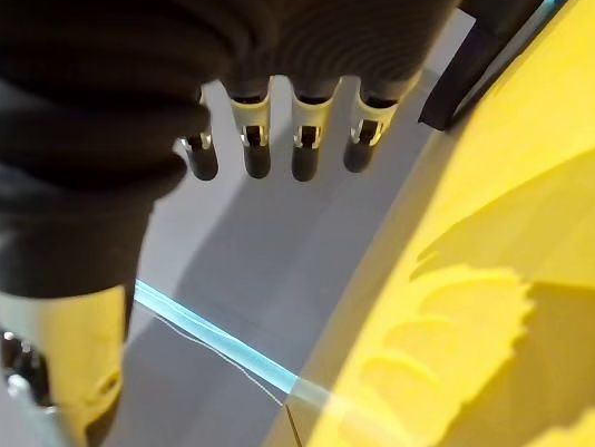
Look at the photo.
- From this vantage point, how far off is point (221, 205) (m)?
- about 0.727 meters
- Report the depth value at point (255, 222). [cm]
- about 72.2 centimeters
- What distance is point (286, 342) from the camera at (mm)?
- about 638 millimeters
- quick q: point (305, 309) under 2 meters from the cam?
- yes
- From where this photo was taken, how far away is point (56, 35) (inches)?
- about 1.9 inches
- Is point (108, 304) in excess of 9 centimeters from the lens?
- no
